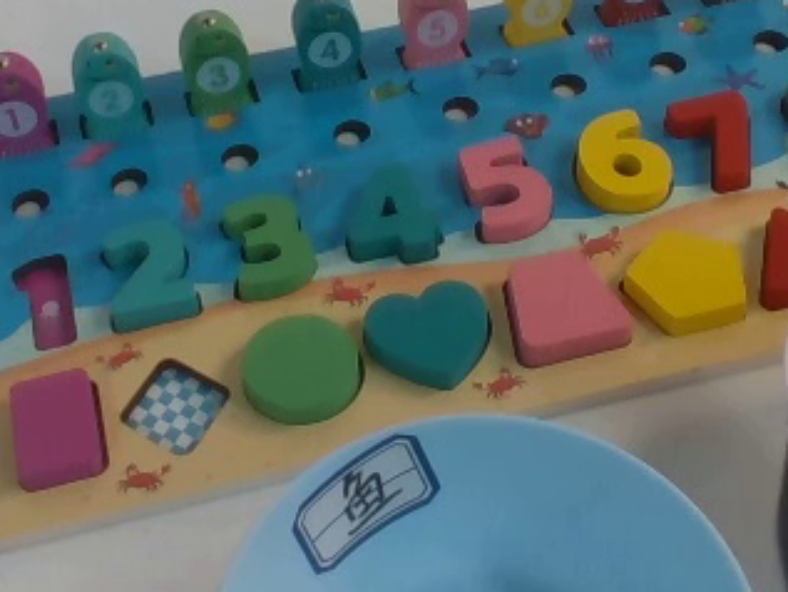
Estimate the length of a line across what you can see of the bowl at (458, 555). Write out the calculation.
Real size ≈ 11.0 cm
Opposite edges: (239, 557), (732, 557)
Size in pixels = 732 − 239 = 493 px
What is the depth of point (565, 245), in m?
0.466
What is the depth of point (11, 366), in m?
0.444
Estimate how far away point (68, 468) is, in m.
0.409
